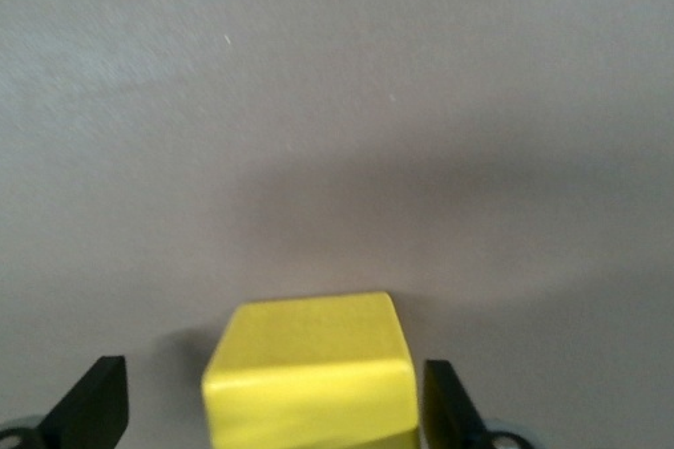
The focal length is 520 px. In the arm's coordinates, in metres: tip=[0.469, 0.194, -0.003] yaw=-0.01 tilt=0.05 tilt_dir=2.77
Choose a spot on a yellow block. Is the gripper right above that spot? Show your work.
Yellow block: at (311, 391)
Going straight down, the gripper lands at: (280, 373)
Offset right in the image ~ 0.012 m
Offset up in the image ~ 0.018 m (as if seen from straight overhead; perspective puts the point's pixel below the landing spot)
Image right, in the arm's axes = (cos(yaw), sin(yaw)) = (cos(-0.01), sin(-0.01)) = (1.000, -0.010)
Image up, in the arm's axes = (-sin(yaw), cos(yaw)) = (0.010, 1.000)
Move = offset right * image right + offset up * image up = 0.012 * (1.000, -0.010) + 0.018 * (0.010, 1.000) = (0.012, 0.018) m
Goal = tip + move = (0.469, 0.194) + (0.012, 0.018) = (0.481, 0.212) m
Distance to move = sqrt(0.012**2 + 0.018**2) = 0.022 m
Lined up (within 0.02 m)? 0.022 >= 0.02, so no
